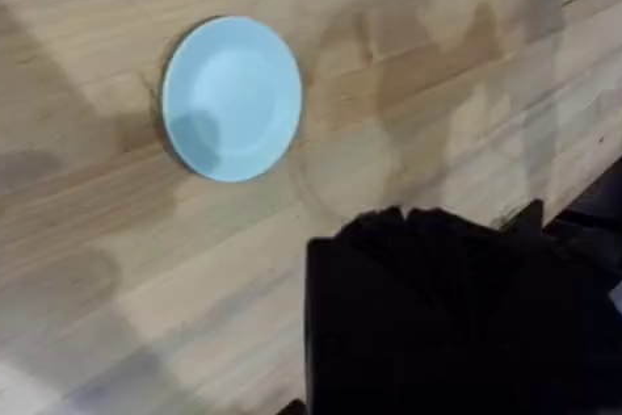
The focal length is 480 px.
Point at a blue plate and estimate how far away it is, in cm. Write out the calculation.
Location: (234, 84)
Endpoints: (231, 17), (231, 181)
Size in the image = 181 − 17 = 164 px
Actual size ≈ 11.3 cm
Depth = focal length × actual size ÷ size in the image = 480 × 11.3 ÷ 164 = 33.1 cm
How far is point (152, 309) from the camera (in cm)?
33.5
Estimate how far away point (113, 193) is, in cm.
29.9
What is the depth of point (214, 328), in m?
0.376
